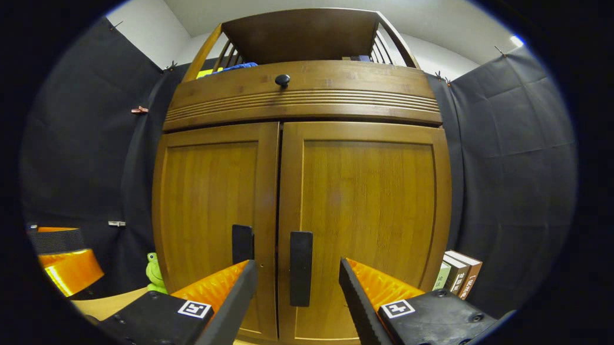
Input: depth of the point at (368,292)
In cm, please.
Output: 8.7 centimeters
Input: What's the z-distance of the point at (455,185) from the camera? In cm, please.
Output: 80.5 centimeters
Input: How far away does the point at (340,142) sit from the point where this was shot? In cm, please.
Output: 27.5 centimeters
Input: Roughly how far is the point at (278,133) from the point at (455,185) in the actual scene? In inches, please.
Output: 40.3 inches
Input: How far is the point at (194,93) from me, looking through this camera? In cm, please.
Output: 32.7 centimeters
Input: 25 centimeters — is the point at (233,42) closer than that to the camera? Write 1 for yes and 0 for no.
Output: 0
